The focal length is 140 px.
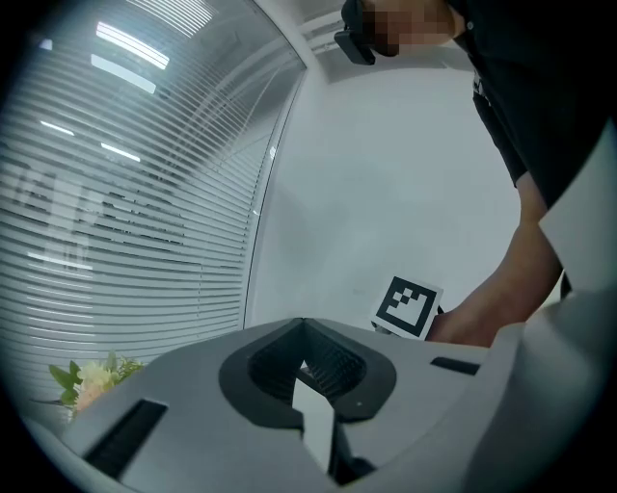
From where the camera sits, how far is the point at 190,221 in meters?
0.322

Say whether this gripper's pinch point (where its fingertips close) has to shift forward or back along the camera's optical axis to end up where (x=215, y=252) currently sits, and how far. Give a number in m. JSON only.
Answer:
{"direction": "forward", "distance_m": 0.281}

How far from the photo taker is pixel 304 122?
0.638m

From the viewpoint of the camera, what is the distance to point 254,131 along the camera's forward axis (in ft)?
1.495

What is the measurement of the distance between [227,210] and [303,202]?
0.972ft

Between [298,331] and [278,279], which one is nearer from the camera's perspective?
[298,331]

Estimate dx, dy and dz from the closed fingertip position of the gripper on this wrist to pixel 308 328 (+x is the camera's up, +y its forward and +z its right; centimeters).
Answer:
(-0.4, -1.6, -0.8)

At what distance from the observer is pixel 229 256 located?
434 millimetres

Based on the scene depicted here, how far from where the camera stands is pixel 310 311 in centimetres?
52.7

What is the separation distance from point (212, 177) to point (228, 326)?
0.478m

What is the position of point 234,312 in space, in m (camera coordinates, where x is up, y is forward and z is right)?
(-0.226, 0.444, -0.249)

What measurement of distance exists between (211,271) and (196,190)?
234mm

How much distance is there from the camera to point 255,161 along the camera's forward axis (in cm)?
48.9

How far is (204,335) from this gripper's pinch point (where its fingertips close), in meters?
0.446

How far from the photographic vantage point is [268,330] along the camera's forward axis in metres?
0.082

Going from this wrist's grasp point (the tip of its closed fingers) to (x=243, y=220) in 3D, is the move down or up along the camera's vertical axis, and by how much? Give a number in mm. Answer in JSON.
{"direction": "up", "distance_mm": 143}

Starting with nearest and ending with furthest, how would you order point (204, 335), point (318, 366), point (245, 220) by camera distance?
point (318, 366)
point (204, 335)
point (245, 220)

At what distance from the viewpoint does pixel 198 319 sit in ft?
1.100

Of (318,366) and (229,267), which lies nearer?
(318,366)

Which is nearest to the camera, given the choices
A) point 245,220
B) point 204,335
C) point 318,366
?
point 318,366

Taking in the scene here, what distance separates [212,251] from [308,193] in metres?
0.420

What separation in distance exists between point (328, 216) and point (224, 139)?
0.453 meters

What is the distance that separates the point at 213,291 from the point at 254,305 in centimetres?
17.8

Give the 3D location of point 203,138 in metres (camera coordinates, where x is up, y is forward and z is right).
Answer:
(0.319, 0.311, -0.303)

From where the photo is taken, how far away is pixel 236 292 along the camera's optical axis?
17.84 inches

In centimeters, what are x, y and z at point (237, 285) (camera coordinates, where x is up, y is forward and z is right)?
(-13.2, 45.8, -23.7)

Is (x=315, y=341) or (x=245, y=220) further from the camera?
(x=245, y=220)
